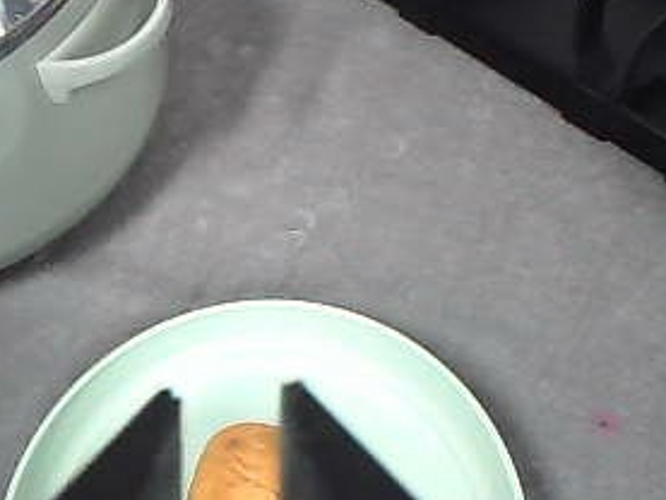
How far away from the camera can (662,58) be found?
0.543m

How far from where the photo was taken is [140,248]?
52.3 cm

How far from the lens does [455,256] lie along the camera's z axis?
20.05 inches

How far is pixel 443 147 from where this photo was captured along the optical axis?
0.546 meters

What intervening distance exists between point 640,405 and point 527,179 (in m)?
0.122

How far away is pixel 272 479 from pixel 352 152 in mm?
203

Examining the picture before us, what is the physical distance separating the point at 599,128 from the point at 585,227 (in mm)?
55

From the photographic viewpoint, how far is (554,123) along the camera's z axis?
549mm

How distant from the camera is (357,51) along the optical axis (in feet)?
1.929

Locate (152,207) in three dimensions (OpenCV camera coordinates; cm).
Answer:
(-9.0, -2.1, 53.6)

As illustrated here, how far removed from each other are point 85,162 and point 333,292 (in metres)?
0.128

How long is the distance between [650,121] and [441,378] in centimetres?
16.6

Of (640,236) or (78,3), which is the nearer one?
(78,3)

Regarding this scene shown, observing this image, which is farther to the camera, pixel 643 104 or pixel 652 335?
pixel 643 104

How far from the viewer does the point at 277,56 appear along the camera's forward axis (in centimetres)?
59.0

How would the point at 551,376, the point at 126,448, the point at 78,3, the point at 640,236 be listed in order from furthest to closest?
the point at 640,236 → the point at 551,376 → the point at 78,3 → the point at 126,448

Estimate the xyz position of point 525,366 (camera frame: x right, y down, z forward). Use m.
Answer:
(0.081, 0.049, 0.476)

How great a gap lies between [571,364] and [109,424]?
196 mm

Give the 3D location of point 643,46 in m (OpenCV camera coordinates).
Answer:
(0.150, -0.099, 0.541)

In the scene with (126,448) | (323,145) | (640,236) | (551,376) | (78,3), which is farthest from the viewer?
(323,145)

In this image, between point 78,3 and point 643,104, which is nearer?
point 78,3

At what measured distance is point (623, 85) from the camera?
0.527m

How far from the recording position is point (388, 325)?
19.32 inches
